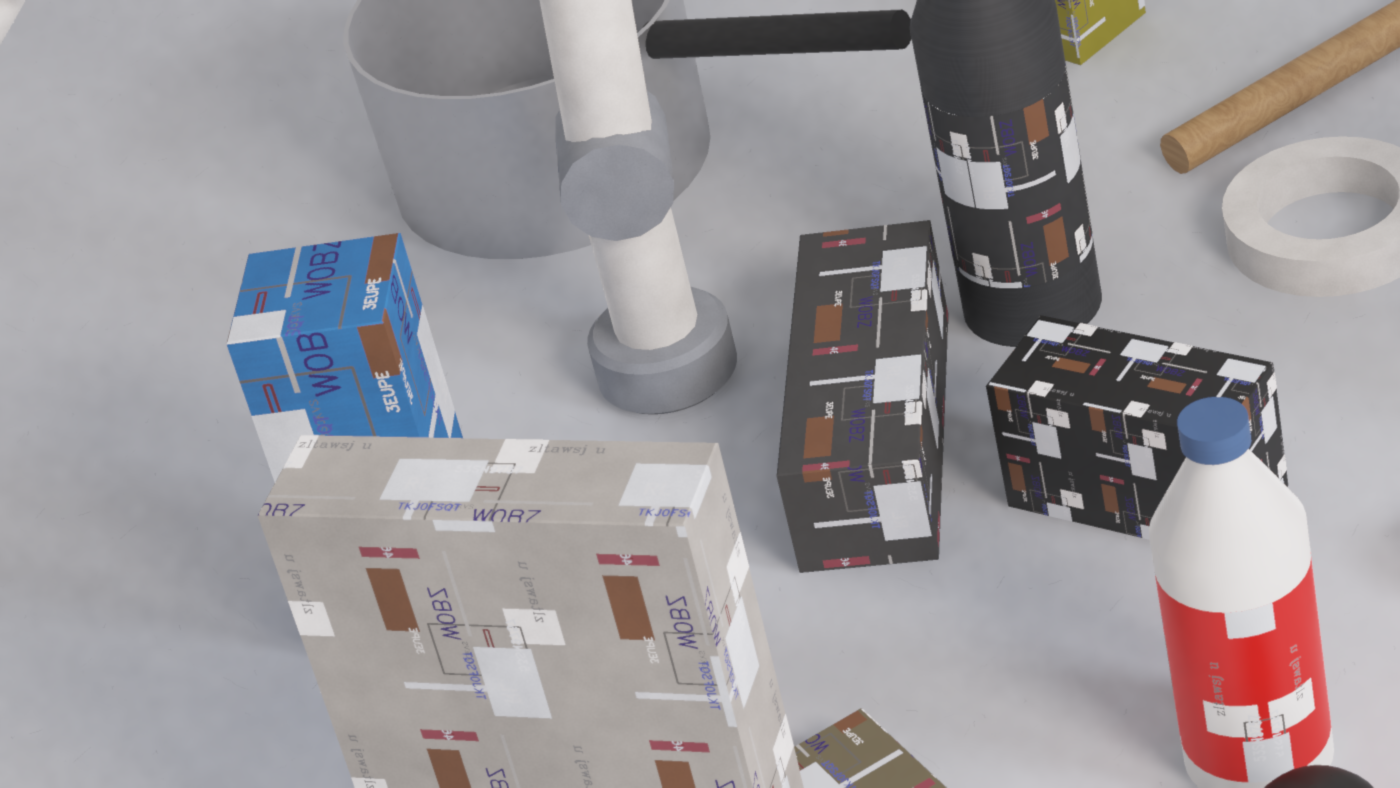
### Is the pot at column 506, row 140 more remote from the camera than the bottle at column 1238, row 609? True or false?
true

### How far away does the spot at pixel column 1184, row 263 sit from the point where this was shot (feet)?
6.3

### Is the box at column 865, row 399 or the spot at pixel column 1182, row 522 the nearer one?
spot at pixel column 1182, row 522

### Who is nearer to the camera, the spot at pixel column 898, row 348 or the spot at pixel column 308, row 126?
spot at pixel column 898, row 348

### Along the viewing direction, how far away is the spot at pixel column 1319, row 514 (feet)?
5.7

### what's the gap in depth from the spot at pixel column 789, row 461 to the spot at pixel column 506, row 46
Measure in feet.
1.4

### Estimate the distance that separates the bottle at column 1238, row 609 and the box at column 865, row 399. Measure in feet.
1.0

